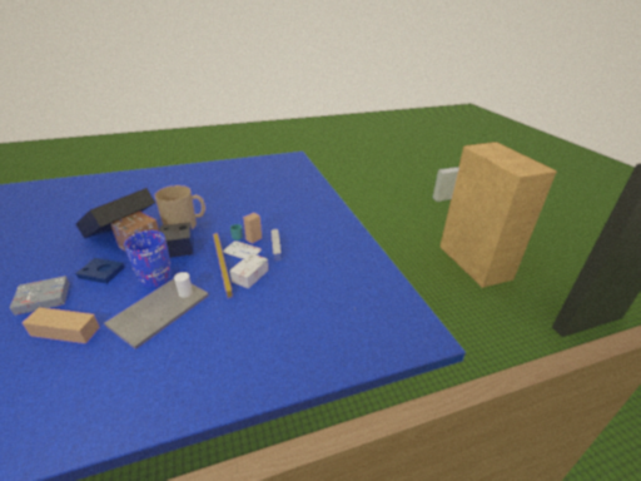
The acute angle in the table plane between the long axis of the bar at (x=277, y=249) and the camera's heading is 9°.
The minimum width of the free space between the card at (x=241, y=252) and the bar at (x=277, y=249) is 0.032 meters.
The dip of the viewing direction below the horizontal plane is 34°.
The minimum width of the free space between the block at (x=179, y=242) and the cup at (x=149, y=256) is 0.037 meters.
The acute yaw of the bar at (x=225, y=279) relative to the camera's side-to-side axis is 70°.
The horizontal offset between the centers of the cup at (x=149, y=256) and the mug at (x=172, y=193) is 0.241 meters.
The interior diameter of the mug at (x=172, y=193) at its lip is 0.091 meters.
